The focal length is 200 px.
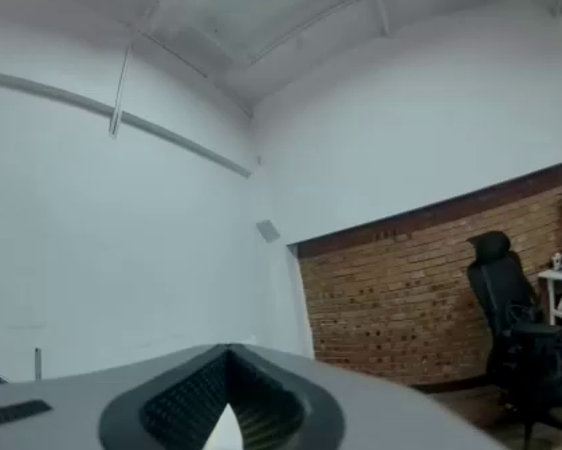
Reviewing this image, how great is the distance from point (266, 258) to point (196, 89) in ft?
5.455

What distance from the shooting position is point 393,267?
1556mm

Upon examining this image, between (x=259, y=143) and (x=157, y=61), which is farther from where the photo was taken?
(x=259, y=143)

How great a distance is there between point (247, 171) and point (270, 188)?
0.282m

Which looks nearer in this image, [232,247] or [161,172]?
[161,172]

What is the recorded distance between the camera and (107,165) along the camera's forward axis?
0.769 meters

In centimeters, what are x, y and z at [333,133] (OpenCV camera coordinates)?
(48.6, -81.0, 178.3)

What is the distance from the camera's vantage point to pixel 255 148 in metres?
2.141

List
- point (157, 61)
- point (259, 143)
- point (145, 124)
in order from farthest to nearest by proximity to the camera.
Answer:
point (259, 143)
point (157, 61)
point (145, 124)

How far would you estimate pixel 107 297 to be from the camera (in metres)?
0.616

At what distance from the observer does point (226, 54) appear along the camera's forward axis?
5.348 feet

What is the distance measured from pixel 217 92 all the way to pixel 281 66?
2.329 ft

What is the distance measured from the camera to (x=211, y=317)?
107.6cm

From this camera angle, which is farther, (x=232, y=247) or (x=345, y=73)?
(x=345, y=73)

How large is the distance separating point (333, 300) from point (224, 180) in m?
1.385

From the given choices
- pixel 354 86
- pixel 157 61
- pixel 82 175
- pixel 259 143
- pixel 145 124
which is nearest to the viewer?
pixel 82 175

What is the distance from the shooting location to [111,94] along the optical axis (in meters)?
0.814

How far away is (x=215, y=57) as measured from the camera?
1637 mm

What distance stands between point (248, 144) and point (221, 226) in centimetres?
106.8

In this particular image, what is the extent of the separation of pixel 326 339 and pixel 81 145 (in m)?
2.253

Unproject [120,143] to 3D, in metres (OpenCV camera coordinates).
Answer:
(-0.858, -0.484, 0.857)

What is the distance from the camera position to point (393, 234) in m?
1.599

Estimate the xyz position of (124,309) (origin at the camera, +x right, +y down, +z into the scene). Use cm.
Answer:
(-67.0, 36.9, 66.0)
